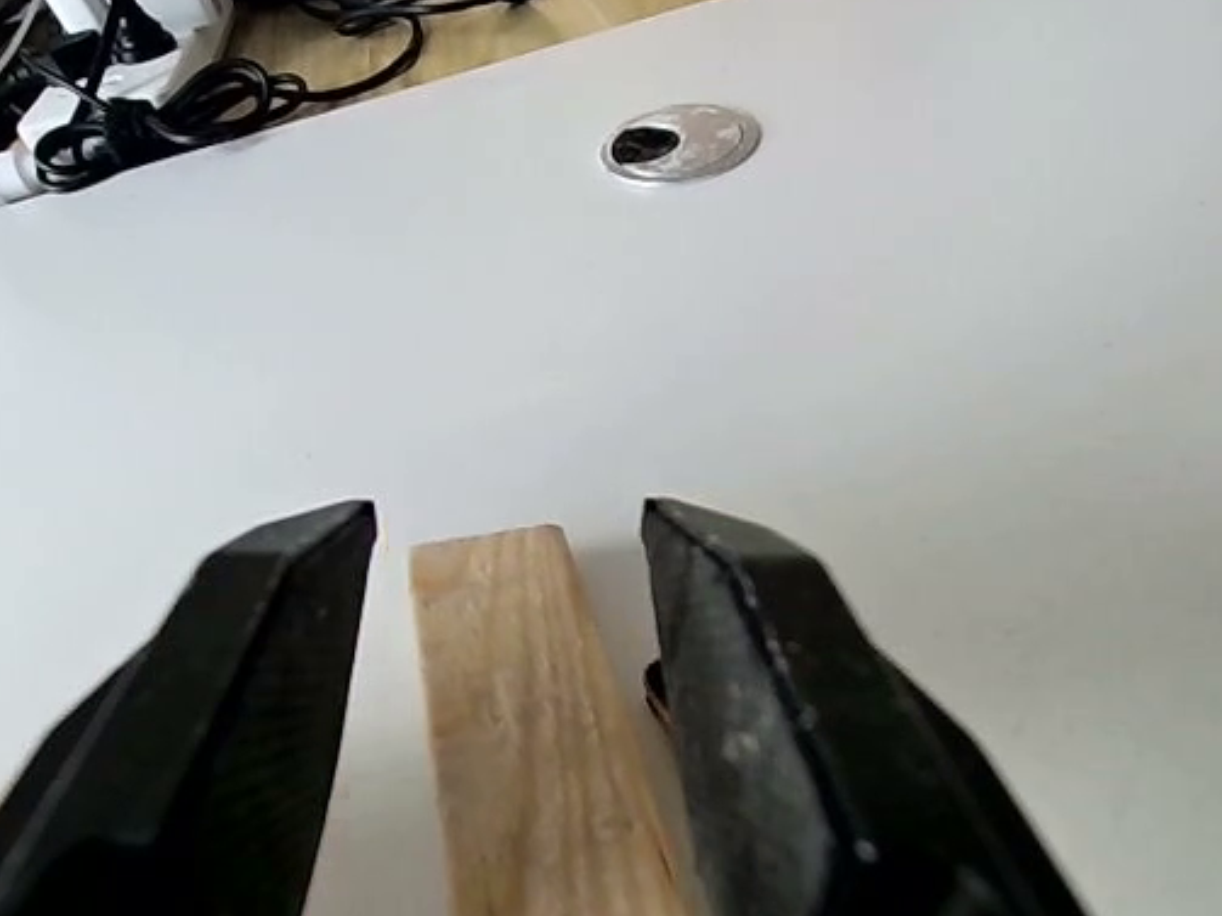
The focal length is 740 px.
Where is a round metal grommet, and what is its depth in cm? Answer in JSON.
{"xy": [676, 144], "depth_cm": 29.2}
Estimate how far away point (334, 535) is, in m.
0.088
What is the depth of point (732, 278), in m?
0.233
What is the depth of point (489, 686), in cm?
13.7
